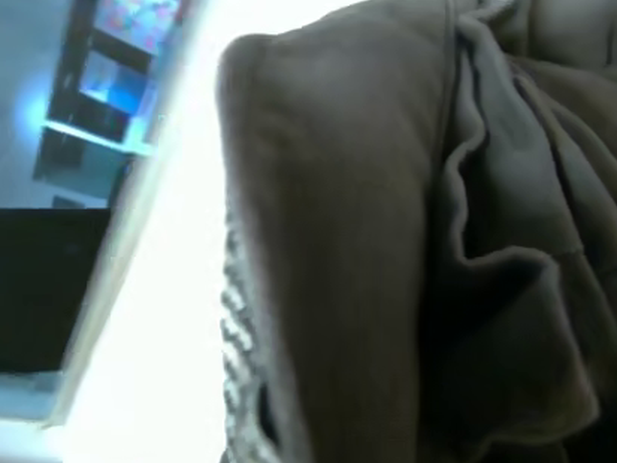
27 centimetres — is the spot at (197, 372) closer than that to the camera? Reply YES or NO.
NO

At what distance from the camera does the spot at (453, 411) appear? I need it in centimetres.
9.1 centimetres

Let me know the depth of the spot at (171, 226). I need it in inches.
13.0 inches

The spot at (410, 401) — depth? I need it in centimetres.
8.0 centimetres

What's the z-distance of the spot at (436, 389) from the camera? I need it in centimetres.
9.4 centimetres

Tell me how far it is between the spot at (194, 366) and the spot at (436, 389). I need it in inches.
13.4 inches

